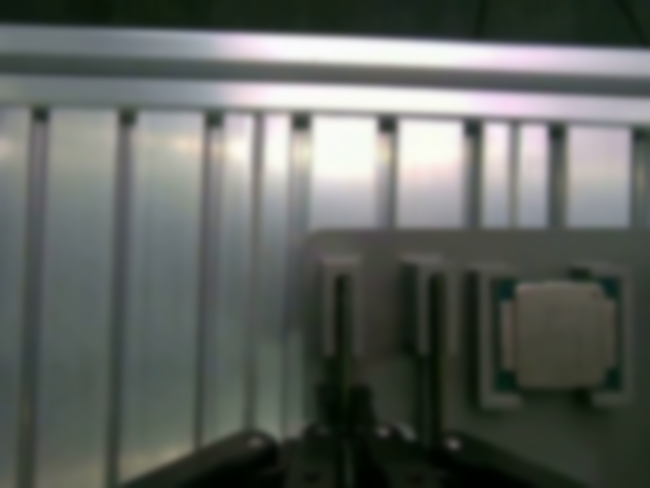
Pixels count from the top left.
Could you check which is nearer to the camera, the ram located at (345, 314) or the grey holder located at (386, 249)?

the ram

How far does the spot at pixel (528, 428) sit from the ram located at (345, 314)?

3.9 inches

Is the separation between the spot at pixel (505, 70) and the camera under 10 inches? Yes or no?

yes

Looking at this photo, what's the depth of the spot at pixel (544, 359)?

6.4 inches

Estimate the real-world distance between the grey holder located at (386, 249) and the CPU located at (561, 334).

3.1 inches

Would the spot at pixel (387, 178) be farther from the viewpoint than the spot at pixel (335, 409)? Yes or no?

yes

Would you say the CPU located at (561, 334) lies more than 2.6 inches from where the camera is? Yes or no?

yes

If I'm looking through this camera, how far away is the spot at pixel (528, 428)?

6.8 inches

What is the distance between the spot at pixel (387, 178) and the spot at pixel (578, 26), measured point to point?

47.6 inches

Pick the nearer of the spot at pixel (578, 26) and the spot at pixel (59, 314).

the spot at pixel (59, 314)

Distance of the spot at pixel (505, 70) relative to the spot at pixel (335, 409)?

6.6 inches

